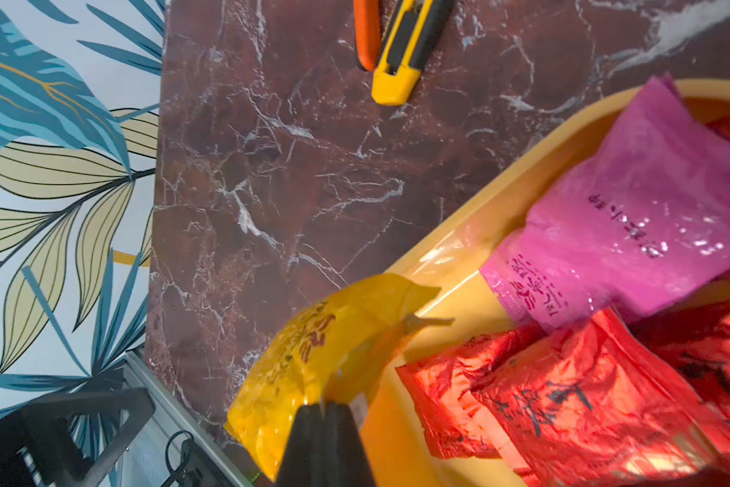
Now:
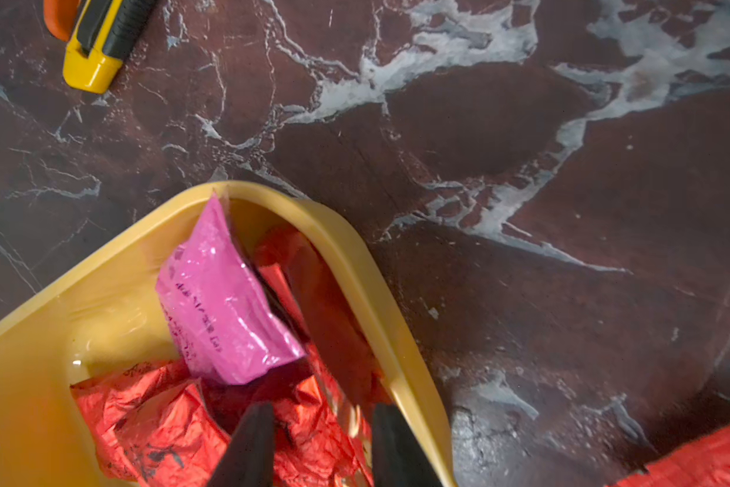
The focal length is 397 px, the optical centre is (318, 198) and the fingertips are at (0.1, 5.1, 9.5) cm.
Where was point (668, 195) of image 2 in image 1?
out of view
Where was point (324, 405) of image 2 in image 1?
out of view
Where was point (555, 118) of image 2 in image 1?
out of view
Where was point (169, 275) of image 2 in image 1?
[570, 196]
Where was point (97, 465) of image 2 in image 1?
[429, 449]
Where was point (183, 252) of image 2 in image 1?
[596, 163]
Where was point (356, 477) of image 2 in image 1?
out of view
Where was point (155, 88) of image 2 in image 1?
[453, 86]
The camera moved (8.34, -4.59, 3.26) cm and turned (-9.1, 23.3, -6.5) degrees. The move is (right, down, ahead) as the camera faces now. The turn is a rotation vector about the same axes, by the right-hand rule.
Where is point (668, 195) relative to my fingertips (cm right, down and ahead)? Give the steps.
Match in image 1: out of view, so can't triangulate
Estimated depth ≈ 14.4 cm
Right of the camera = (x - centre x) · depth / focal length = (668 - 318) · 14.4 / 397 = 12.7 cm
Down from the camera = (y - centre y) · depth / focal length = (195 - 198) · 14.4 / 397 = -0.1 cm
Offset = (right, down, depth) - fingertips = (12.7, -0.1, 14.4) - (0.1, 5.1, 9.5) = (12.6, -5.2, 4.9) cm
Is that point where the fingertips would close? no
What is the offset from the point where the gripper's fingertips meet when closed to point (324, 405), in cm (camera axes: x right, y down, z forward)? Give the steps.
Match in image 1: out of view, so can't triangulate
Estimated depth ≈ 16.3 cm
Right of the camera ≈ 0.2 cm
Down from the camera ≈ 7.9 cm
Offset = (right, down, depth) - fingertips = (0.2, 7.9, 16.3) - (0.1, 5.1, 9.5) = (0.1, 2.8, 6.8) cm
Is that point where the fingertips would close? no
